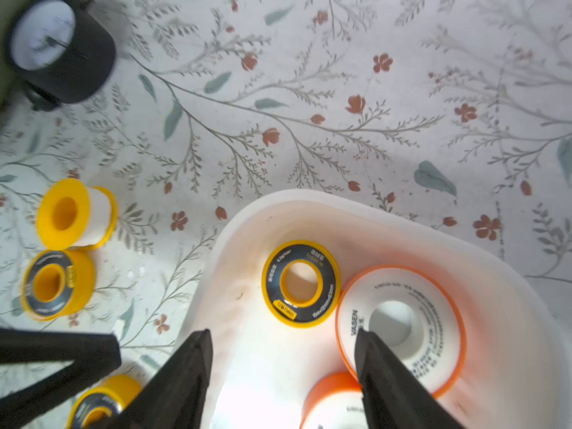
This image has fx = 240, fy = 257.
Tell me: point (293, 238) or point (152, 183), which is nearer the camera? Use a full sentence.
Weighing point (293, 238) against point (152, 183) for camera distance, the nearer is point (293, 238).
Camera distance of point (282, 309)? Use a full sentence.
The distance between the lens and point (282, 309) is 164 mm.
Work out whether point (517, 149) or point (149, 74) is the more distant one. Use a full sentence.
Comparing how far point (517, 149) and point (149, 74) are from the camera, the farther is point (149, 74).
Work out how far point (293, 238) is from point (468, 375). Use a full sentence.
Between point (293, 238) and point (468, 375), the distance is 129 mm.
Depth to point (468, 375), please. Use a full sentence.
From the viewpoint of this photo, point (468, 375) is 146 mm away.
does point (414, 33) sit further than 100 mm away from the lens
Yes.
